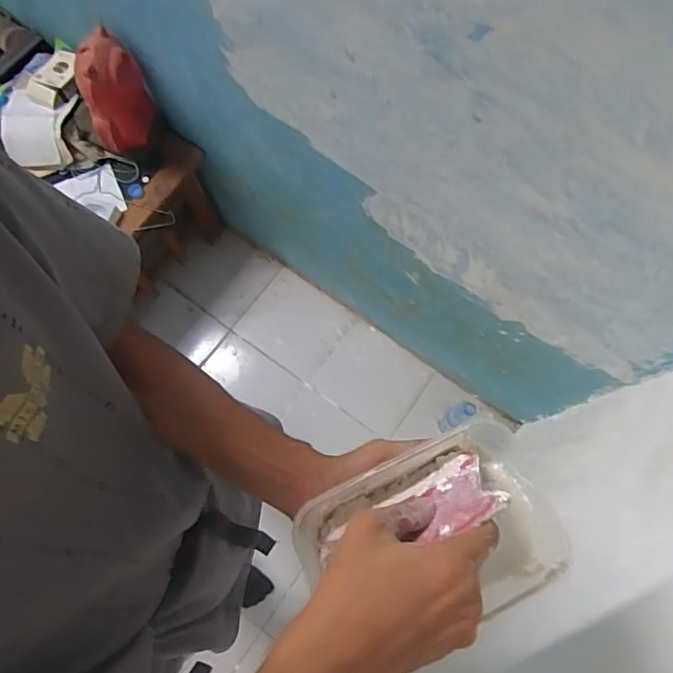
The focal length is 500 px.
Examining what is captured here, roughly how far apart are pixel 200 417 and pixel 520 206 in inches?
22.66

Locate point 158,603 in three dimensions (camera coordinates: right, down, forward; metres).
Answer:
(-0.167, 0.251, 0.470)

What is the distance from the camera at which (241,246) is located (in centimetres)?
163.8

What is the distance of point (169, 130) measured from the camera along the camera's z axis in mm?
1257

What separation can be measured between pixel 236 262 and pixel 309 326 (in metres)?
0.32

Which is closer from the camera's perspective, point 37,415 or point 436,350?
point 37,415

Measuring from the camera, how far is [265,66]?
0.87 metres

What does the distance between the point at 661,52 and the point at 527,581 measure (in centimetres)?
49.6

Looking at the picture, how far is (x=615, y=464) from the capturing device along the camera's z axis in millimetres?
857

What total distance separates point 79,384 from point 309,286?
133.9 centimetres

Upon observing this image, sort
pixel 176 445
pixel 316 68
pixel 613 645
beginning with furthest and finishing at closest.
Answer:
pixel 316 68 > pixel 613 645 > pixel 176 445

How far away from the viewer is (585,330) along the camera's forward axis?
92.9 centimetres

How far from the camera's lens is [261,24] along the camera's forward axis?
0.79 metres

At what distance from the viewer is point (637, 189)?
611 millimetres

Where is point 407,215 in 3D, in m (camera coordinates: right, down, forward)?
(0.138, -0.236, 0.977)

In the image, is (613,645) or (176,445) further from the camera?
(613,645)

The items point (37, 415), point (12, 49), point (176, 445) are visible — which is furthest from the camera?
point (12, 49)

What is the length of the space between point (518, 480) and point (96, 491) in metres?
0.31

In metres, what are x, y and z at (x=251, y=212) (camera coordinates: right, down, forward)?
(-0.241, -0.353, 1.422)

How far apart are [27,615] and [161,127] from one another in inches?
47.21

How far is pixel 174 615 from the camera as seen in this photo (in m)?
0.51

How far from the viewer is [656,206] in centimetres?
61.3

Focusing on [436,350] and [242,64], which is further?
[436,350]
